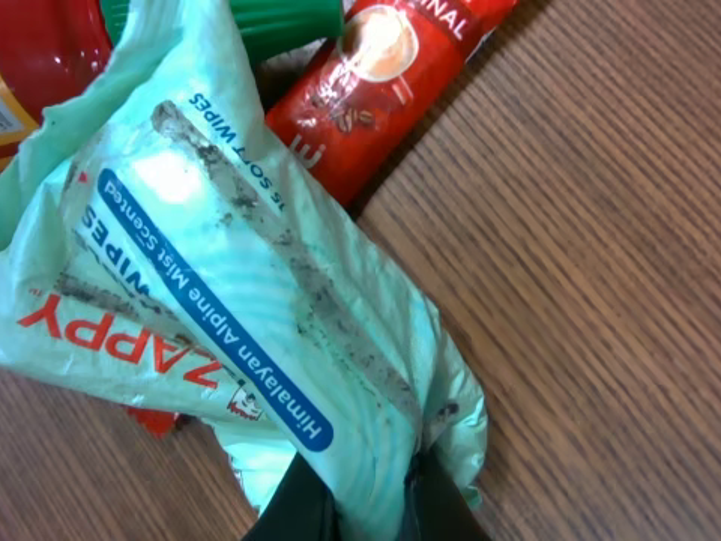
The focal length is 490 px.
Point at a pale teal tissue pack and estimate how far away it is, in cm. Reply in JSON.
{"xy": [156, 275], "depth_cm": 6.6}
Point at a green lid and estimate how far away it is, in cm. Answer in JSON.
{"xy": [280, 23], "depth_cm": 9.5}
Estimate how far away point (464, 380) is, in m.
0.090
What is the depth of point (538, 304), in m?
0.110
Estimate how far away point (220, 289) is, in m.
0.066
